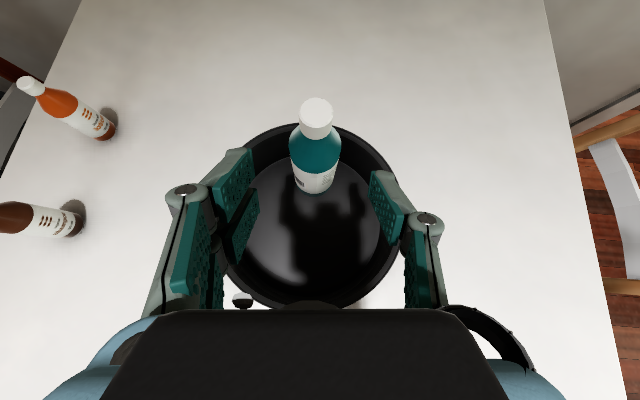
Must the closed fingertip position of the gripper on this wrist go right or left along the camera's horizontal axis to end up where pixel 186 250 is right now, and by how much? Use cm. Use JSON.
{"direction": "left", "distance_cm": 3.2}

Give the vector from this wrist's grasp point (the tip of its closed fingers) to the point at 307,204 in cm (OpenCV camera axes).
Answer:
(-1.3, 0.9, 19.2)

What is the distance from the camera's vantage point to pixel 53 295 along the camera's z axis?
28.7 cm

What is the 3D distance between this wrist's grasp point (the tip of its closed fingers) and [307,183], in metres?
0.135

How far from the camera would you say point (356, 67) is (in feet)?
1.274

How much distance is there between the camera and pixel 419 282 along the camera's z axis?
0.072 meters

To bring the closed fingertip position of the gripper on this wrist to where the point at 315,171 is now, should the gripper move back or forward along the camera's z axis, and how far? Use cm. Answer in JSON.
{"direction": "forward", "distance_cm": 9.5}

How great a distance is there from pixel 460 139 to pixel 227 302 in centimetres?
40.9

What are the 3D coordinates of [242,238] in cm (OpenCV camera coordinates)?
(-4.0, 2.0, 12.1)

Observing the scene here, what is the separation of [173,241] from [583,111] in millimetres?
1253

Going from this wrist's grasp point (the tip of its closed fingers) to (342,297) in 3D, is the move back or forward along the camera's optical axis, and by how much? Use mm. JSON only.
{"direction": "forward", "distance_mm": 111}

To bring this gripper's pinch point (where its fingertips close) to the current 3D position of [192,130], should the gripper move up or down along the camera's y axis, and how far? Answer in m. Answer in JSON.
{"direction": "up", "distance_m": 0.102}

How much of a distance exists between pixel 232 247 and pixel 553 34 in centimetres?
87.0

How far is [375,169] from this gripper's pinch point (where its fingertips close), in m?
0.174

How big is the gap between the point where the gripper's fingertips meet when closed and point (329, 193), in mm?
198

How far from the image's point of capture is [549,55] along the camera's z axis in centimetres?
41.0

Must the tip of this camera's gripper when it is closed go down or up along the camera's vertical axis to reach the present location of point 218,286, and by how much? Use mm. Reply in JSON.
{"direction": "down", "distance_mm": 36}

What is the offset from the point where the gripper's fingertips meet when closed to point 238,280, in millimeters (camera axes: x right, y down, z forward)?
(-78, 83, 100)

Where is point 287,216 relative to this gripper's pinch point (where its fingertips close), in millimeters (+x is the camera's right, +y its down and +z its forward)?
(-41, 26, 187)

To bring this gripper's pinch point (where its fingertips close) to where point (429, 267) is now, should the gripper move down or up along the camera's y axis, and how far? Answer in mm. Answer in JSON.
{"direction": "down", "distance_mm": 25}
